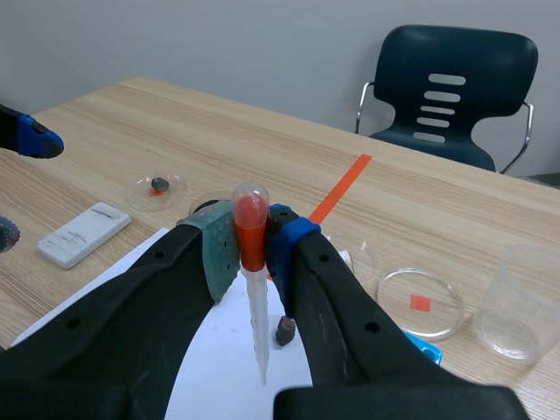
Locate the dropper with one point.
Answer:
(258, 327)

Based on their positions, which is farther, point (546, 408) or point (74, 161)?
point (74, 161)

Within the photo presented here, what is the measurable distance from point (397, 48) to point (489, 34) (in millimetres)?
263

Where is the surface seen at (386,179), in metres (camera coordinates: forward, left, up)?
(0.566, -0.174, 0.049)

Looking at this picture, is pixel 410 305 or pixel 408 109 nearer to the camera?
pixel 410 305

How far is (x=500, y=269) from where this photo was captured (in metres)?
0.32

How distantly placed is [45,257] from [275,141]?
1.336 feet

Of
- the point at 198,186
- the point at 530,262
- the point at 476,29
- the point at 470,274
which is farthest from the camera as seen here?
the point at 476,29

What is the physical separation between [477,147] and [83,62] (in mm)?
1345

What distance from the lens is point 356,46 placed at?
1.14m

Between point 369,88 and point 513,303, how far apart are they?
103.7 cm

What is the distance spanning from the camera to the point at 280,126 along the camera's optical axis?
0.70 metres

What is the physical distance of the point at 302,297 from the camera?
92 millimetres

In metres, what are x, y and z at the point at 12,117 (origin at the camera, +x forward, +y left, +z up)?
(0.242, 0.188, 0.065)

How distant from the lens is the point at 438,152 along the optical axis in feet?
3.86

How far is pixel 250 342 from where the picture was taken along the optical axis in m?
0.35

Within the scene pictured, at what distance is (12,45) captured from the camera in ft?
3.49

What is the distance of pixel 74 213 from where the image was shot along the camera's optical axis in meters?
0.50
